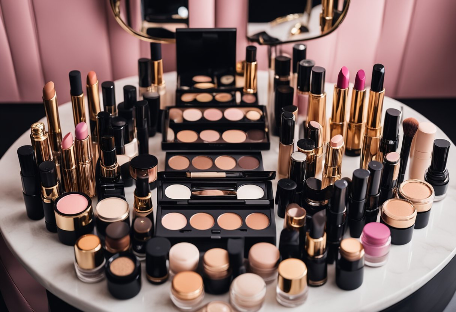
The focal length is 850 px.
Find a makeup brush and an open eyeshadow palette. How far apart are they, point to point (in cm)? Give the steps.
Makeup brush: at (407, 144), depth ≈ 92.5 cm
Open eyeshadow palette: at (215, 209), depth ≈ 89.8 cm
Offset across the image ≈ 21.9 cm
Depth offset = 92.5 − 89.8 = 2.7 cm
Straight-line distance = √(offset across the image² + depth offset²) = √(21.9² + 2.7²) = 22.1 cm
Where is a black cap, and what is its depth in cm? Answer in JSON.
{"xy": [157, 258], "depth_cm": 81.1}
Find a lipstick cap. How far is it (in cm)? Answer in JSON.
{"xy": [284, 195], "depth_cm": 89.4}
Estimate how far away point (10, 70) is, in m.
1.211
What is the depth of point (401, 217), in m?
0.861
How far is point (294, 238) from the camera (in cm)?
82.3
